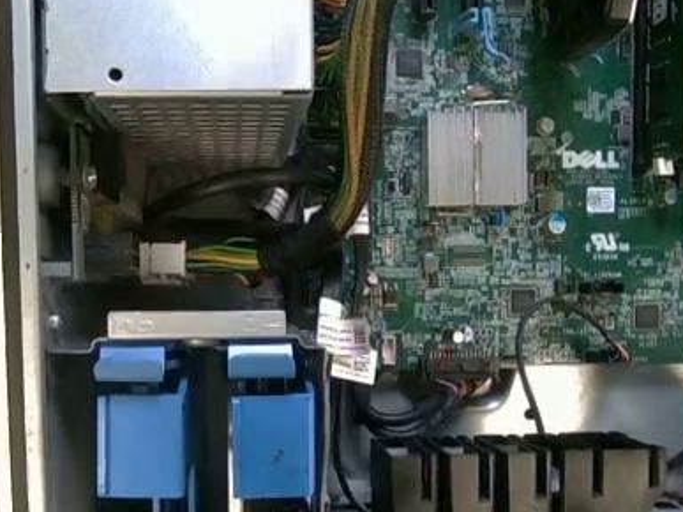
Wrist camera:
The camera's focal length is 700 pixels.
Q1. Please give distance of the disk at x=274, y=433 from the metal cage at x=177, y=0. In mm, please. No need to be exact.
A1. 106

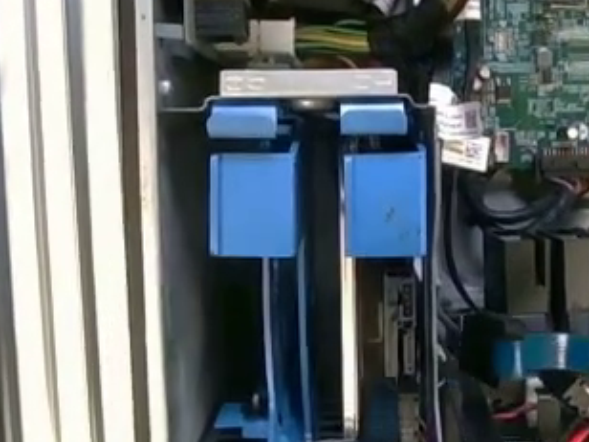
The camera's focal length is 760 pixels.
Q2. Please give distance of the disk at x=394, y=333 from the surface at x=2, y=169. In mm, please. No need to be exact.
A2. 234

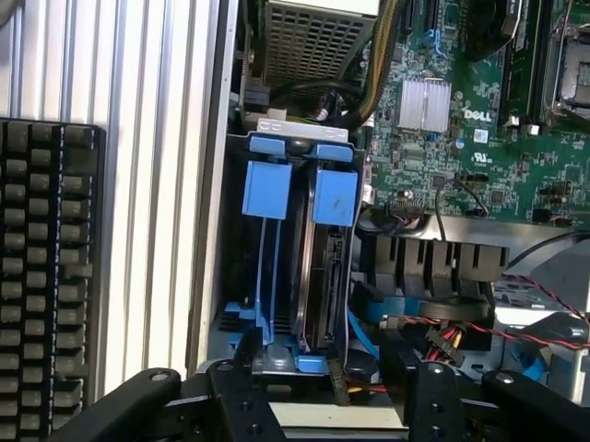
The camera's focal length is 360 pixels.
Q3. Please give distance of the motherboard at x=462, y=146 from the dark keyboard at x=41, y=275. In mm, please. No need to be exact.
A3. 369

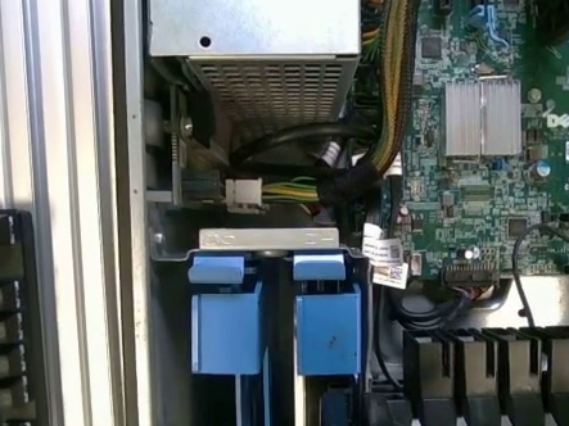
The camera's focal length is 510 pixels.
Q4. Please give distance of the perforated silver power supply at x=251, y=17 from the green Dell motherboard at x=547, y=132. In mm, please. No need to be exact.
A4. 220

